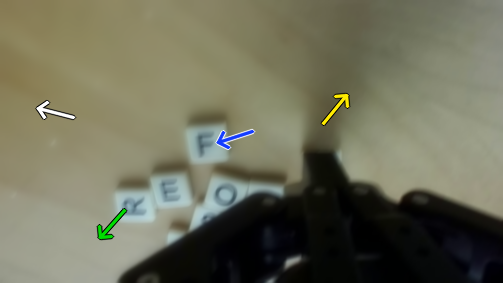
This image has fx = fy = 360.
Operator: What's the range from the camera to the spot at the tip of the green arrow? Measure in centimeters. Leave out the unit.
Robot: 19.9
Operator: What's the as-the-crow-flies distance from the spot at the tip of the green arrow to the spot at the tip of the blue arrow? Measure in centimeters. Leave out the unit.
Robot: 8.9
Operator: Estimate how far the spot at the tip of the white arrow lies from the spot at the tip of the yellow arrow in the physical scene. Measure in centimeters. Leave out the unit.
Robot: 14.3
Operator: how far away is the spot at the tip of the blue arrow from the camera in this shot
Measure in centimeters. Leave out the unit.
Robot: 17.0
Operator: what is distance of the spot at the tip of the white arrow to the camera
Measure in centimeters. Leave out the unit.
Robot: 17.0
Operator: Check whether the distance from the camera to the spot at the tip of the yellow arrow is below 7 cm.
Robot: No
